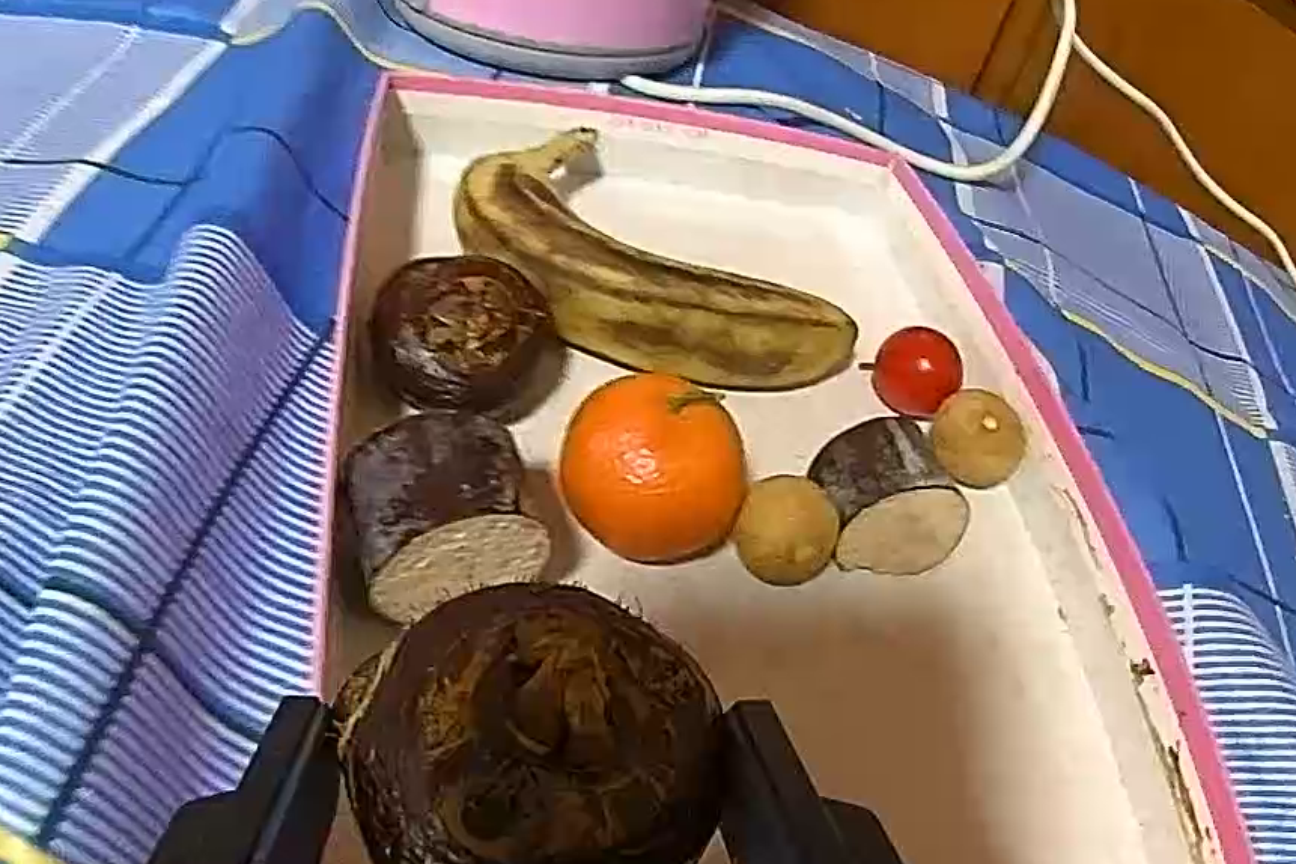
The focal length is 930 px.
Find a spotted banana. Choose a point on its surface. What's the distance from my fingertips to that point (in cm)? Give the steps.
Where the fingertips would meet: pixel (520, 715), depth ~ 13.1 cm
Spotted banana: pixel (651, 292), depth ~ 22.2 cm
Ahead = object depth - fingertip depth = 22.2 - 13.1 = 9.1 cm
Right of the fingertips ~ 3.2 cm
Down from the fingertips ~ -7.9 cm
Straight-line distance = sqrt(ahead**2 + right**2 + down**2) = sqrt(9.1**2 + 3.2**2 + (-7.9)**2) = 12.5 cm
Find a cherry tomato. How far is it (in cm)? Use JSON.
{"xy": [914, 371], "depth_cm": 23.7}
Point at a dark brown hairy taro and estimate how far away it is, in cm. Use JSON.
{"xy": [530, 766], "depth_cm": 9.6}
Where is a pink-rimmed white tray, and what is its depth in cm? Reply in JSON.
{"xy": [1102, 541], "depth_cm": 20.0}
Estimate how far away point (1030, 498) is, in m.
0.229
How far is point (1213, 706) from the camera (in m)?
0.193
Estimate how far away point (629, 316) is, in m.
0.223
